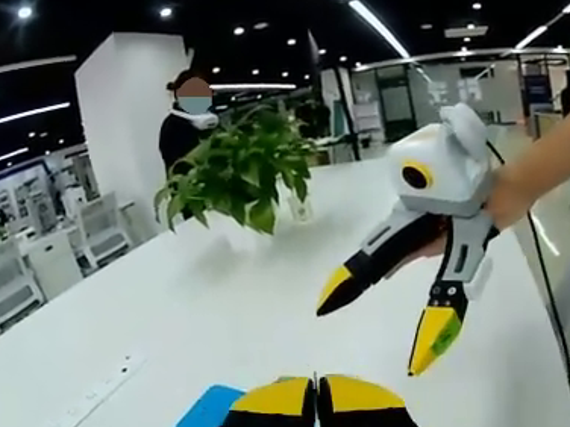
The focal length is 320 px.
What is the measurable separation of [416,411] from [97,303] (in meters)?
0.746

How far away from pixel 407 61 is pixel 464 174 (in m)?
5.820

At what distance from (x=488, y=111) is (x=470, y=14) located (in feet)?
5.849

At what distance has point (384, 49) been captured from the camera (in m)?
4.955

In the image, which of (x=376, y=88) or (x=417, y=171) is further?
(x=376, y=88)

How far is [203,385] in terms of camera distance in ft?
1.190

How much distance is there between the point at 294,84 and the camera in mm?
5268

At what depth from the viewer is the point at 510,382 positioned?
9.32 inches

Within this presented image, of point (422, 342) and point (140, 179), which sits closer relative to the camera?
point (422, 342)

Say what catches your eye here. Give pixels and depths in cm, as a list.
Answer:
- potted plant (231,171): 66.3 cm

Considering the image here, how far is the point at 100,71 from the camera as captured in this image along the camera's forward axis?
284.0cm

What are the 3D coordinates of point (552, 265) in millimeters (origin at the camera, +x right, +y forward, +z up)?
(1730, 1523, -317)

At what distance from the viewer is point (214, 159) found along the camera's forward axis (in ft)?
2.347

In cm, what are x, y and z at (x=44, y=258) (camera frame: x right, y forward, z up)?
(-189.9, 197.4, -31.0)

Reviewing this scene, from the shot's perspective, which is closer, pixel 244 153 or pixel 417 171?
pixel 417 171

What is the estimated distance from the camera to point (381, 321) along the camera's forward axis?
41.2 cm

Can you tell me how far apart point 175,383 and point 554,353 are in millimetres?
482

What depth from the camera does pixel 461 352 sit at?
307 mm
